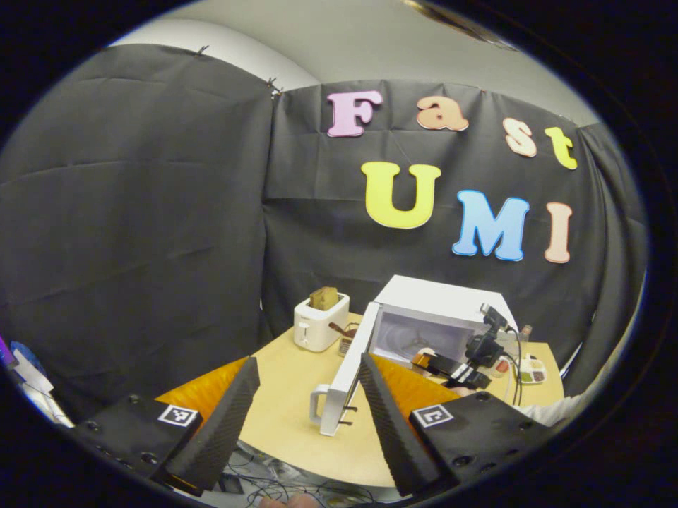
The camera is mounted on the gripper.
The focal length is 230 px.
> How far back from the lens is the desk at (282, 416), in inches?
The desk at (282, 416) is at a depth of 15.6 inches.
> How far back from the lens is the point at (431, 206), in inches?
The point at (431, 206) is at a depth of 34.4 inches.
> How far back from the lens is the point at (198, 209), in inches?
The point at (198, 209) is at a depth of 28.2 inches.
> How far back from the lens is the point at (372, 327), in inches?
The point at (372, 327) is at a depth of 18.7 inches.
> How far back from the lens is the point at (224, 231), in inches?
The point at (224, 231) is at a depth of 33.0 inches.
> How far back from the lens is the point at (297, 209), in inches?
The point at (297, 209) is at a depth of 40.0 inches.
